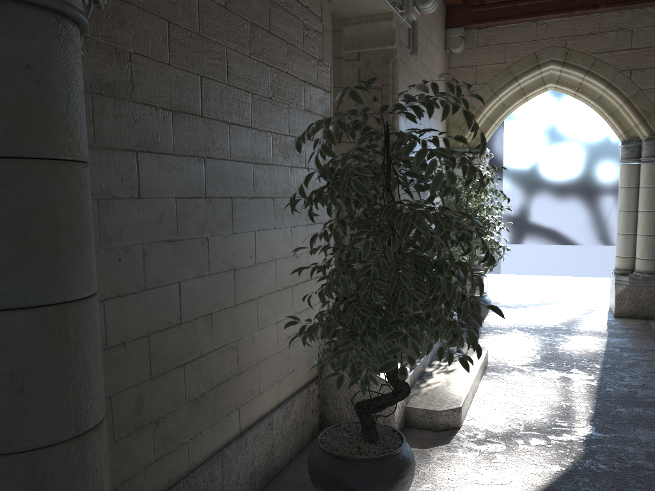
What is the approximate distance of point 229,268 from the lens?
6.98 ft

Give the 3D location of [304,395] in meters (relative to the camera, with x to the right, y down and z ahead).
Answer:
(-0.11, 0.60, 2.76)

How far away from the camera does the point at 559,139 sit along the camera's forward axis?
737 cm

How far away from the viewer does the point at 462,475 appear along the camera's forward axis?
98.1 inches

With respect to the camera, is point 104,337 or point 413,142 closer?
point 104,337

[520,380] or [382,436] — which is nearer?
[382,436]

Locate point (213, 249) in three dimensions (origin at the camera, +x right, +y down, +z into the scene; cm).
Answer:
(-41, -8, 202)

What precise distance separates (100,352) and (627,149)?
5.84 metres

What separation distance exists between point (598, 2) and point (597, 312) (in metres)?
3.02

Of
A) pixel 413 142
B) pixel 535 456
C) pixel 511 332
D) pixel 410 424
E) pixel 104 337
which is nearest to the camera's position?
pixel 104 337

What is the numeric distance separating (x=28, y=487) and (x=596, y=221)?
25.0 ft

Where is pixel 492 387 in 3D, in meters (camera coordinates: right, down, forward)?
(1.07, 0.74, 3.65)

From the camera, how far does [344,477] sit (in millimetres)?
1964

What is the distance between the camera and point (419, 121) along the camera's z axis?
490 cm

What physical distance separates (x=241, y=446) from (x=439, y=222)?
1.15 m

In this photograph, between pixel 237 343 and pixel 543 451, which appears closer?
pixel 237 343

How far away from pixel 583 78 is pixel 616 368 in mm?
3076

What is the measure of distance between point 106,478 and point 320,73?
2315 millimetres

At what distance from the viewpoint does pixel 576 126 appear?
7.28m

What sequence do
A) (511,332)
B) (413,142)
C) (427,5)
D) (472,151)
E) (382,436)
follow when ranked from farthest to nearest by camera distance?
(472,151) → (511,332) → (427,5) → (382,436) → (413,142)

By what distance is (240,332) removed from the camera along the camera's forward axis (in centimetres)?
222

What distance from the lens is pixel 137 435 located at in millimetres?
1685

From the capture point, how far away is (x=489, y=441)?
284cm
